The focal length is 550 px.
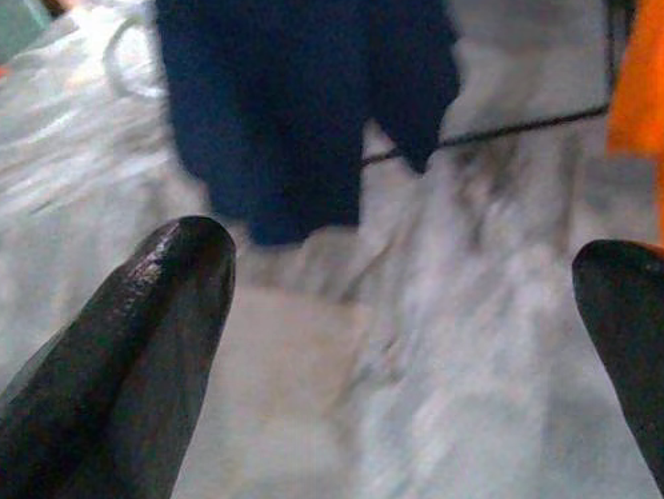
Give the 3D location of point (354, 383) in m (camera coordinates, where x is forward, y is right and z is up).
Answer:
(0.862, 0.037, -0.210)

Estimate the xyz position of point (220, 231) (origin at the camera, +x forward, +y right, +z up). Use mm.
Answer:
(95, -19, 3)

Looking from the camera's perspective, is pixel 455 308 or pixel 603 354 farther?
pixel 455 308

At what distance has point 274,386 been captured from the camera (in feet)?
2.952

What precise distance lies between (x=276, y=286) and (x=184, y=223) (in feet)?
3.067

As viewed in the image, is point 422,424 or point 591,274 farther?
point 422,424

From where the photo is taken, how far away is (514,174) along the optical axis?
102.9cm

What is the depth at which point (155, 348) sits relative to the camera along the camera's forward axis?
7.0 cm

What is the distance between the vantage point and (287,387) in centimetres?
89.1

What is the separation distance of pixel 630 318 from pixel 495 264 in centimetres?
86.7

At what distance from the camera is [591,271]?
9.2 cm

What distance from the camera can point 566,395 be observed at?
0.756 metres

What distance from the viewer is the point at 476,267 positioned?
0.922 meters

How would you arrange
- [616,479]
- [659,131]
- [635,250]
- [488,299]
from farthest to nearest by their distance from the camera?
1. [488,299]
2. [616,479]
3. [659,131]
4. [635,250]

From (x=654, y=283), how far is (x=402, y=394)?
2.582ft

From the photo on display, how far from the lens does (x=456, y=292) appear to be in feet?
2.965

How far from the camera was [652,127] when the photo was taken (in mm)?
403

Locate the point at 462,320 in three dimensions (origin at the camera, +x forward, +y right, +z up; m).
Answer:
(0.871, 0.212, -0.115)

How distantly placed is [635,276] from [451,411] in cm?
76.2

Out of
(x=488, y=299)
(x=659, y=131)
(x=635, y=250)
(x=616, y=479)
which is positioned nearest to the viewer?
(x=635, y=250)

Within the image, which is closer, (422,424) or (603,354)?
(603,354)

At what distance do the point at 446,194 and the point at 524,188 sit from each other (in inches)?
5.90
